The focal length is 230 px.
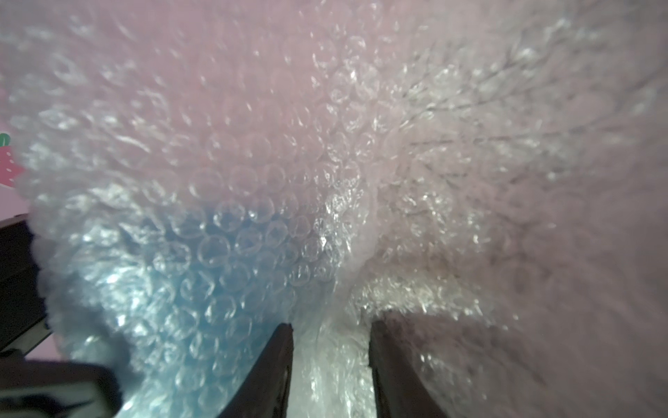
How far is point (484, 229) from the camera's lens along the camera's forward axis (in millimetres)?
71

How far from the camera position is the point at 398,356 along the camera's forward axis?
2.96 inches

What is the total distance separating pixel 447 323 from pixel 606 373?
0.116ft

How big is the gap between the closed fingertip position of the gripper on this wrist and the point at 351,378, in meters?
0.02

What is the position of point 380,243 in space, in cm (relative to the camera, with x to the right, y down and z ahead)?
(2.0, 1.4, 9.4)

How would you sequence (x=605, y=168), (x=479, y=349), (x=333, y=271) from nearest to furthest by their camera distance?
(x=605, y=168)
(x=479, y=349)
(x=333, y=271)

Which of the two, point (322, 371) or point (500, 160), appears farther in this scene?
point (322, 371)

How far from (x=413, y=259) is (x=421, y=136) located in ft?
0.14

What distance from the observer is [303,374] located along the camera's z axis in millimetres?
108

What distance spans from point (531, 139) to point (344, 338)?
0.309ft

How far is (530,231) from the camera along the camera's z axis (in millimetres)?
64

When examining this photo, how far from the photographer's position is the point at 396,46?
0.08m

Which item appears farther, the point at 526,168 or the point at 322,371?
the point at 322,371

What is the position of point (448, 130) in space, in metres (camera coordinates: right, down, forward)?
(0.038, -0.022, 0.075)

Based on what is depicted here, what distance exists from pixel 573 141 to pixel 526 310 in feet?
0.14

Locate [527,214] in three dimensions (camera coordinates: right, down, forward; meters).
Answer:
(0.054, 0.002, 0.064)

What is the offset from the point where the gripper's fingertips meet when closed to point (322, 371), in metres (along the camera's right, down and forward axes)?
(-0.004, 0.020, 0.012)

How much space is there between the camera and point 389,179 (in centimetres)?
8.9

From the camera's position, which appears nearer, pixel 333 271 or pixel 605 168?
pixel 605 168

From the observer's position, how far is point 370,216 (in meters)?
0.10

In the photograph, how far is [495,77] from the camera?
0.07 m

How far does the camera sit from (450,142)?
75 mm

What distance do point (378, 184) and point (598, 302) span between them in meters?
0.07

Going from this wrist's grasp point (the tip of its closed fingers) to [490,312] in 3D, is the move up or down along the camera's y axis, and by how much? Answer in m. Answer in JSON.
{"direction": "up", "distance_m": 0.020}

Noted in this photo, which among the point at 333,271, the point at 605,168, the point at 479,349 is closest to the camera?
the point at 605,168
